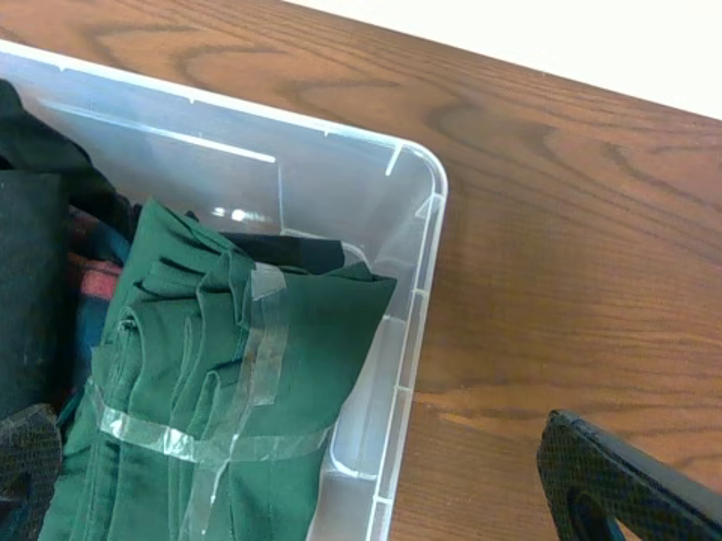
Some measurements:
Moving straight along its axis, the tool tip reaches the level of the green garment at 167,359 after 10 cm.
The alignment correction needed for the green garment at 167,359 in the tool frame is 5 cm left and 5 cm down.
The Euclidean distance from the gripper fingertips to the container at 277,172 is 26 cm.
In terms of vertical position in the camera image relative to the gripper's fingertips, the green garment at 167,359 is further up.
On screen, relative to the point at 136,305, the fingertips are lower.
